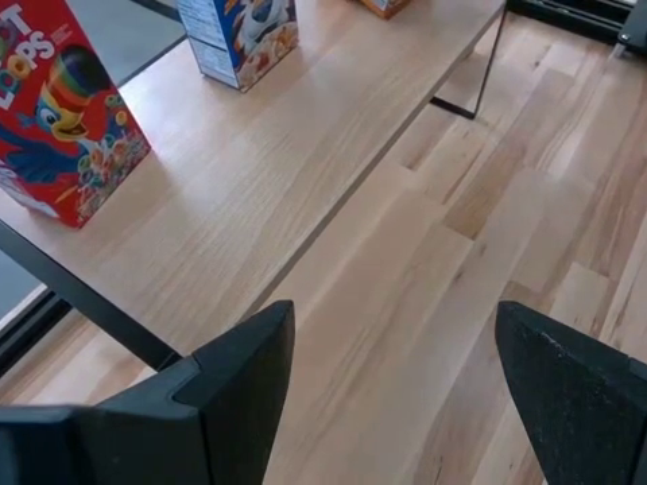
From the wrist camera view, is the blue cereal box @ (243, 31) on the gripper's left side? yes
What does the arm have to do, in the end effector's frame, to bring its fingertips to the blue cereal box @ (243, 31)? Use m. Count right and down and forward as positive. [-0.089, -0.091, 0.222]
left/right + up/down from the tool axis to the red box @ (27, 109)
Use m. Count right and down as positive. [-0.170, -0.046]
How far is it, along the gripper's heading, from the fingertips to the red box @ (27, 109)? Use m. 0.118
